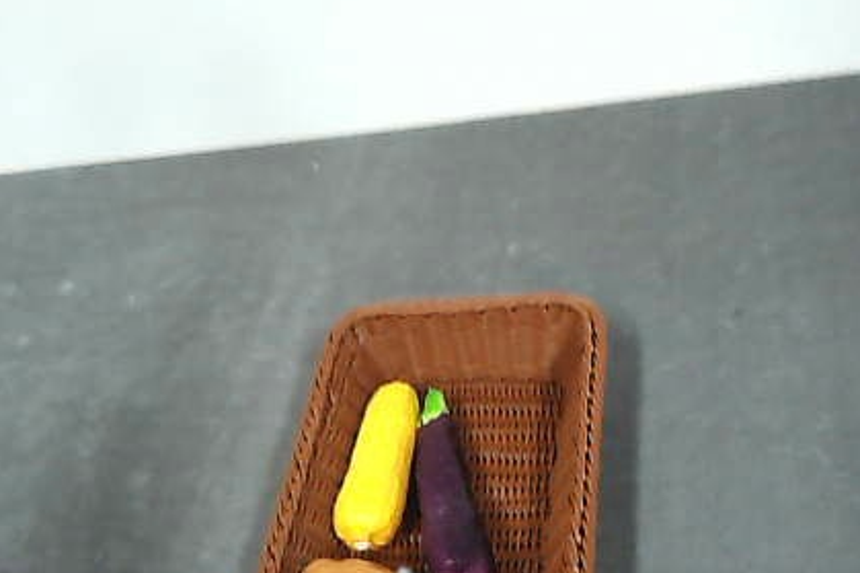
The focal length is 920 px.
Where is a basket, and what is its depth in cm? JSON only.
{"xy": [516, 364], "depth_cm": 64.8}
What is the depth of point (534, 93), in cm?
86.4
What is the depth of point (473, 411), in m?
0.64
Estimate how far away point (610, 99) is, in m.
0.85
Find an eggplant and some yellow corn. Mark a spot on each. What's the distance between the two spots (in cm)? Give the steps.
Eggplant: at (456, 549), depth ≈ 52.8 cm
Yellow corn: at (374, 493), depth ≈ 56.1 cm
Offset across the image ≈ 5.6 cm
Depth offset = 56.1 - 52.8 = 3.3 cm
Total distance = √(offset across the image² + depth offset²) = √(5.6² + 3.3²) = 6.5 cm
